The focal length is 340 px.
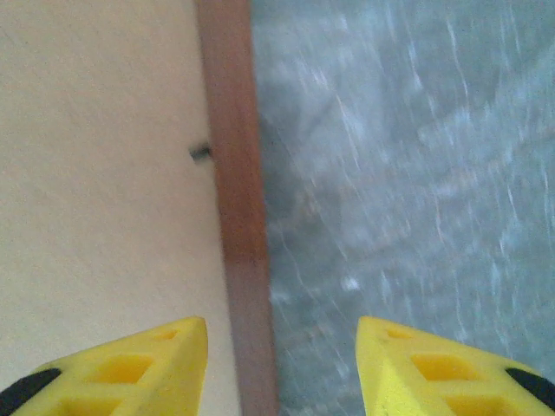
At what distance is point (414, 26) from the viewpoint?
0.377 feet

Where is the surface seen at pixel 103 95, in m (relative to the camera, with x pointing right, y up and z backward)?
(-0.060, 0.037, -0.114)

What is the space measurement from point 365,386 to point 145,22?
12.6 cm

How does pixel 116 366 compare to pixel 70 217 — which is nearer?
pixel 116 366

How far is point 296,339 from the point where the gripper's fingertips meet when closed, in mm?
53

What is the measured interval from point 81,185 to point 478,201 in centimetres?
14.9

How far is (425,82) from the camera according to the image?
12.0cm

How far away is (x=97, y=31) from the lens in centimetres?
10.9

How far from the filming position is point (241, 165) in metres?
0.115

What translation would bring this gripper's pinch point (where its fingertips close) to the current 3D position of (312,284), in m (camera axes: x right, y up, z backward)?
(0.012, 0.003, -0.043)

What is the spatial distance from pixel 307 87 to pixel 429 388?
0.095 meters

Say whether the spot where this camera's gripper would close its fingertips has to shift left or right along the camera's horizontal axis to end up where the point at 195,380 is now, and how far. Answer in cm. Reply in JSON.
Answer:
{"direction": "left", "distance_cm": 2.1}

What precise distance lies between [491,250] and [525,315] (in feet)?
0.124

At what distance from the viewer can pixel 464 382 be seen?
0.196 feet

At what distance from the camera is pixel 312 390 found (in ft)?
0.489

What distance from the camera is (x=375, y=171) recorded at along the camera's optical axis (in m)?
0.126

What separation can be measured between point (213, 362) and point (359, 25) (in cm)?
14.0

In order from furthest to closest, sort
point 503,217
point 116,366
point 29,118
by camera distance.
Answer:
point 503,217 > point 29,118 > point 116,366

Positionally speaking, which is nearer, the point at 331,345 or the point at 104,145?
the point at 104,145

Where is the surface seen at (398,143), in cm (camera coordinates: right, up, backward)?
(4.3, 2.3, -12.4)

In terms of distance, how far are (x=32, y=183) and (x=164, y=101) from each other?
0.056m

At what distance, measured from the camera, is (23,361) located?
0.136 meters

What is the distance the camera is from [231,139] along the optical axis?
11.4 cm

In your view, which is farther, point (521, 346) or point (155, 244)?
point (521, 346)

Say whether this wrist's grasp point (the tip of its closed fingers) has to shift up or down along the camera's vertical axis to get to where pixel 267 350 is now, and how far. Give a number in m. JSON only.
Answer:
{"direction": "down", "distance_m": 0.025}

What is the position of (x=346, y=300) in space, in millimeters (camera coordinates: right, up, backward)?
(27, -39, -139)

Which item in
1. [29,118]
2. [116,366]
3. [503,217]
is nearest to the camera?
[116,366]
